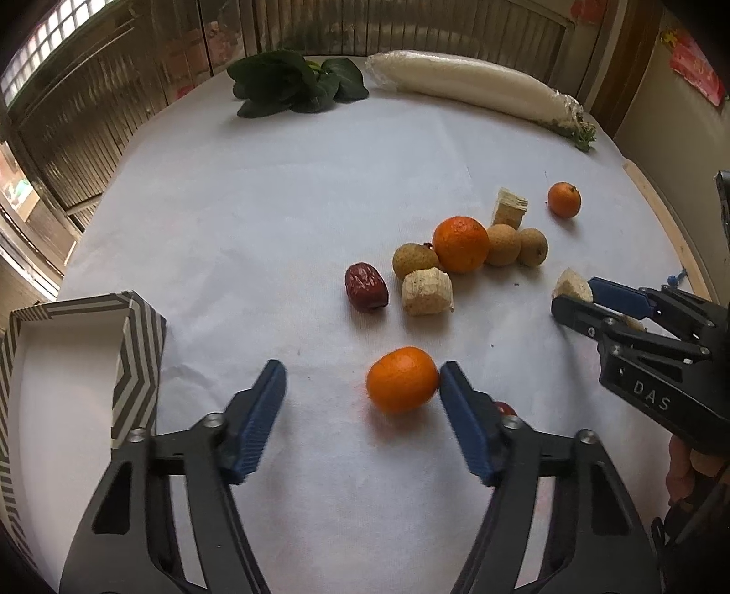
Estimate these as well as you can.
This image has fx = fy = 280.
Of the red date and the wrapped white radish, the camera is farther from the wrapped white radish.
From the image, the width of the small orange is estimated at 3.1 cm.
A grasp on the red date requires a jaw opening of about 2.0 cm.
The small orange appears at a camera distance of 10.7 cm.
